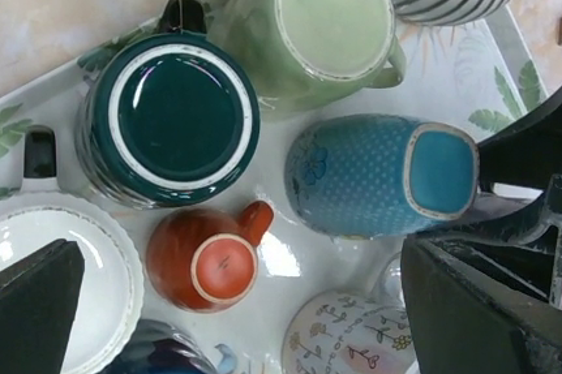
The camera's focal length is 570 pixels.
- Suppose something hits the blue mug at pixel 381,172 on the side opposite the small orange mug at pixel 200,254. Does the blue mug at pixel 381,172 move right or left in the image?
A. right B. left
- B.
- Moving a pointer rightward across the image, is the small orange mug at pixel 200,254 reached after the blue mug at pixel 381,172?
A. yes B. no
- B.
